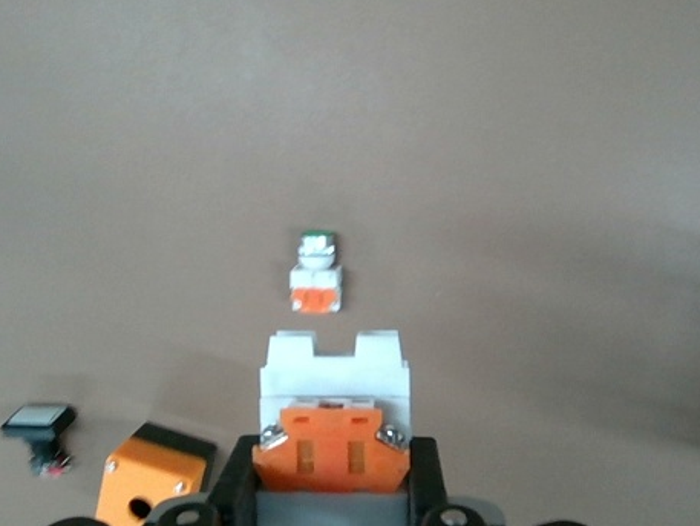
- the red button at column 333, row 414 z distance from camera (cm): 13.9
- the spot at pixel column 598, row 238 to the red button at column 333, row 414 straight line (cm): 38.2
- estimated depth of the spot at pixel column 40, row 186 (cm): 51.0
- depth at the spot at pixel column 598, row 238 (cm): 46.1
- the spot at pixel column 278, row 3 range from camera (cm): 45.9
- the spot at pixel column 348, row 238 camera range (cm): 48.5
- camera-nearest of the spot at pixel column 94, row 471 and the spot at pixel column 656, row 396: spot at pixel column 656, row 396
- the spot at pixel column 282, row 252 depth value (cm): 49.4
